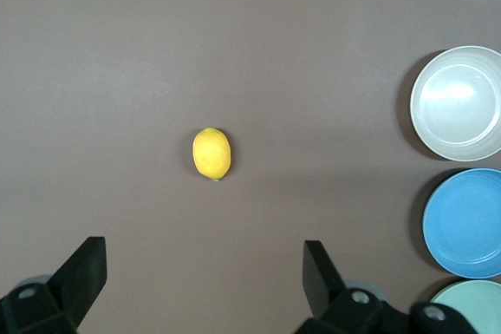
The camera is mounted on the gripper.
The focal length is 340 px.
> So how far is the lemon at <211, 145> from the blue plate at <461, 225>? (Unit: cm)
47.7
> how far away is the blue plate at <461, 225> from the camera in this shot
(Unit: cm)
60.1
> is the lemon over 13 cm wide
no
